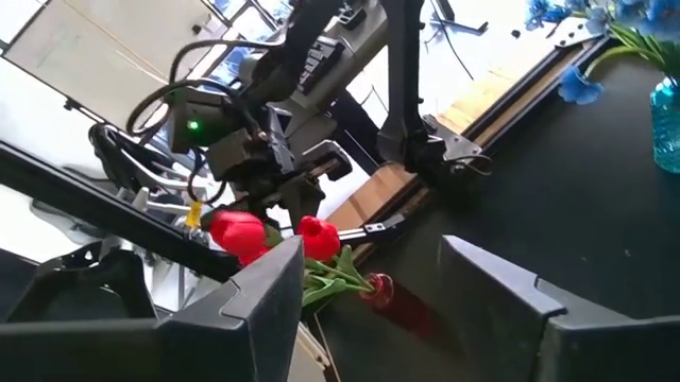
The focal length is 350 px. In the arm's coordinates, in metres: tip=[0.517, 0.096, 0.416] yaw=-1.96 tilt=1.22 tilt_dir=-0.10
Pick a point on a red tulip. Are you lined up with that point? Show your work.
Red tulip: at (317, 231)
Where the gripper would land if lowered vertically: below the picture
Error right in the picture ≈ -0.114 m
Error up in the picture ≈ 0.112 m
Picture right, in the arm's axes = (cos(yaw), sin(yaw)) = (cos(-1.96), sin(-1.96)) = (-0.379, -0.925)
Picture up, in the arm's axes = (-sin(yaw), cos(yaw)) = (0.925, -0.379)
Move = error right × picture right + error up × picture up = -0.114 × (-0.379, -0.925) + 0.112 × (0.925, -0.379) = (0.147, 0.063) m
Goal = tip + move = (0.517, 0.096) + (0.147, 0.063) = (0.664, 0.159) m
Distance to move = √(0.147² + 0.063²) = 0.160 m
Lined up (within 0.02 m)? 0.160 ≥ 0.02, so no
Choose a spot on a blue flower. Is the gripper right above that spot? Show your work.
Blue flower: at (577, 90)
Where the gripper would land if lowered vertically: below the picture
Error right in the picture ≈ 0.109 m
Error up in the picture ≈ 0.203 m
Picture right, in the arm's axes = (cos(yaw), sin(yaw)) = (cos(-1.96), sin(-1.96)) = (-0.379, -0.925)
Picture up, in the arm's axes = (-sin(yaw), cos(yaw)) = (0.925, -0.379)
Move = error right × picture right + error up × picture up = 0.109 × (-0.379, -0.925) + 0.203 × (0.925, -0.379) = (0.146, -0.178) m
Goal = tip + move = (0.517, 0.096) + (0.146, -0.178) = (0.663, -0.082) m
Distance to move = √(0.146² + (-0.178)²) = 0.230 m
Lined up (within 0.02 m)? 0.230 ≥ 0.02, so no
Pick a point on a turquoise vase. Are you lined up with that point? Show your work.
Turquoise vase: at (664, 97)
Where the gripper would land if lowered vertically: below the picture
Error right in the picture ≈ 0.198 m
Error up in the picture ≈ 0.271 m
Picture right, in the arm's axes = (cos(yaw), sin(yaw)) = (cos(-1.96), sin(-1.96)) = (-0.379, -0.925)
Picture up, in the arm's axes = (-sin(yaw), cos(yaw)) = (0.925, -0.379)
Move = error right × picture right + error up × picture up = 0.198 × (-0.379, -0.925) + 0.271 × (0.925, -0.379) = (0.176, -0.286) m
Goal = tip + move = (0.517, 0.096) + (0.176, -0.286) = (0.693, -0.190) m
Distance to move = √(0.176² + (-0.286)²) = 0.336 m
Lined up (within 0.02 m)? 0.336 ≥ 0.02, so no
